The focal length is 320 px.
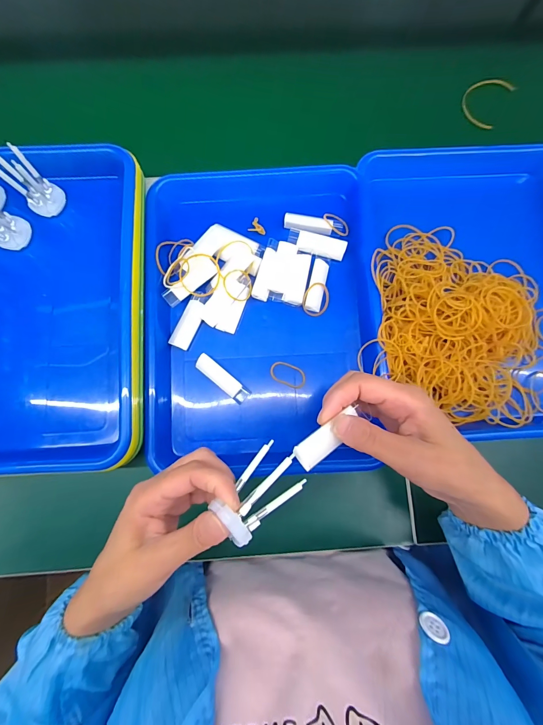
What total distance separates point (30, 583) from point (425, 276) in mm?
606

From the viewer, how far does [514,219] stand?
41.5cm

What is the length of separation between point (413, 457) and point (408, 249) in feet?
0.857

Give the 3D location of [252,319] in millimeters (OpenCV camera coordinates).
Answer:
(-22, -49, 358)

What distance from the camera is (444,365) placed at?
0.317 m

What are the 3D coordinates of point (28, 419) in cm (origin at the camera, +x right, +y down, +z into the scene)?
(-32.5, 7.6, 42.5)

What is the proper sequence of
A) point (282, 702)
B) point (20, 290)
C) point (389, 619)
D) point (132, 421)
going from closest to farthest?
point (282, 702) < point (389, 619) < point (132, 421) < point (20, 290)

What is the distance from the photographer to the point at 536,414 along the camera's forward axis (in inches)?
13.84

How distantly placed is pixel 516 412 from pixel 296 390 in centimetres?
23.7

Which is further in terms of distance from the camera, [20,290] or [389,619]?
[20,290]

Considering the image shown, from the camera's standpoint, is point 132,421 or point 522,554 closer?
point 522,554

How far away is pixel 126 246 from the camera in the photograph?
0.317m

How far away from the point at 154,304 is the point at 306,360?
0.575ft

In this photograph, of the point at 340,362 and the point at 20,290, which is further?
the point at 20,290

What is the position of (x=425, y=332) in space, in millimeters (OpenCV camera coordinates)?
(164, -32, 338)

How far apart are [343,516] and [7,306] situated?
477 mm

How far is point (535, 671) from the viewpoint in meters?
0.232

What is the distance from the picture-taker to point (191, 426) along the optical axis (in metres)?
0.342

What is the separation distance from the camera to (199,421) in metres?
0.343

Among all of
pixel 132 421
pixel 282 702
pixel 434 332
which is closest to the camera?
pixel 282 702

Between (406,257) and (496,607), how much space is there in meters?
0.332

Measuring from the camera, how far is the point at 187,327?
0.351m

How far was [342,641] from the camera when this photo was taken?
0.710 feet
